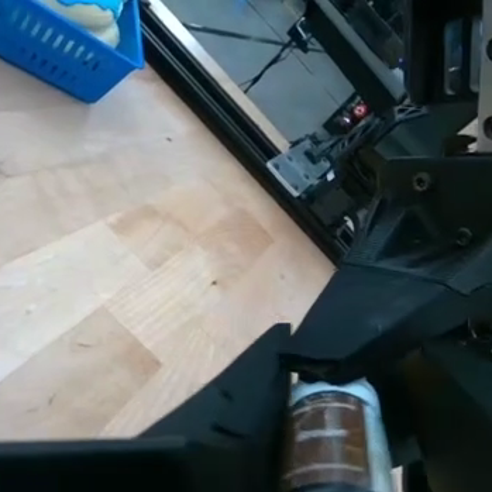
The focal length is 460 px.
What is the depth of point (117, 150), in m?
0.353
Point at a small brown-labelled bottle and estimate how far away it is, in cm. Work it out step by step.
Position in the image: (331, 432)
Edge pixels: (284, 443), (386, 443)
Apparent span = 386 - 284 = 102 px
Physical span ~ 1.7 cm
Distance from the camera = focal length * physical span / apparent span = 460 * 1.7 / 102 = 7.7 cm
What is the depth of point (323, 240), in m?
0.506
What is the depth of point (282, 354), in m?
0.087
